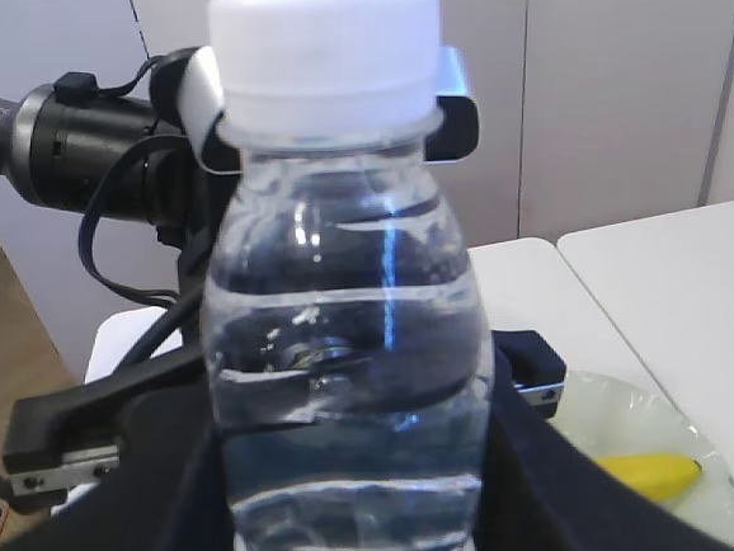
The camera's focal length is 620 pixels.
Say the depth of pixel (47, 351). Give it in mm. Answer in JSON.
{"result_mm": 2134}

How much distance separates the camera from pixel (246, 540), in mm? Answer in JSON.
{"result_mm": 92}

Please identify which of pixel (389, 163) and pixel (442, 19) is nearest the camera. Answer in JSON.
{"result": "pixel (389, 163)"}

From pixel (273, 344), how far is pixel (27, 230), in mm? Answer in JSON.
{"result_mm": 1619}

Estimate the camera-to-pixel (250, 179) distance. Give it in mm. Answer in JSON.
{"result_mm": 85}

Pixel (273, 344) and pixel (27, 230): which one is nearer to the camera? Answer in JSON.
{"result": "pixel (273, 344)"}

